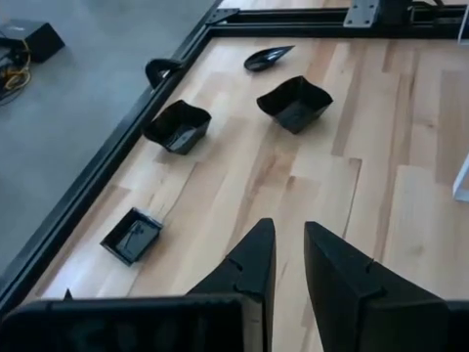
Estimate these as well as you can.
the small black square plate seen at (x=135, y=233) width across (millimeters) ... 63
